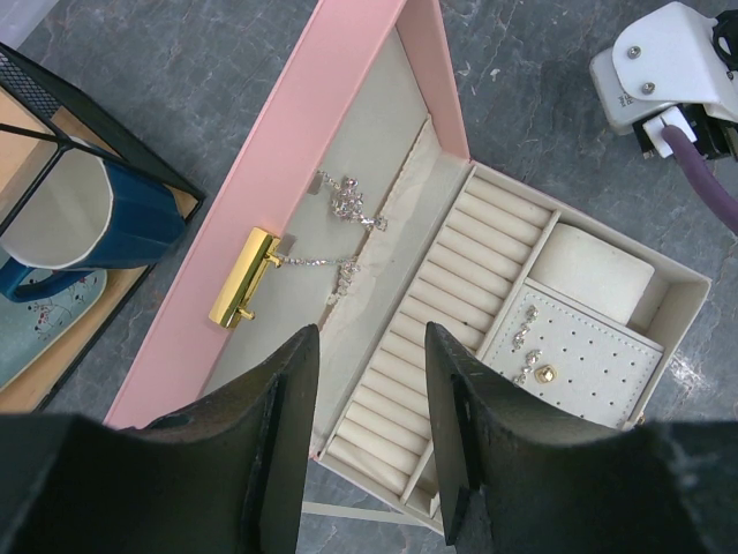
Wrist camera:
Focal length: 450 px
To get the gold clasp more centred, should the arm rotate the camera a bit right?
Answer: No
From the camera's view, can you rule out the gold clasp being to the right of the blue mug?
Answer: No
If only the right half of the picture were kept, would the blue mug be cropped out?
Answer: Yes
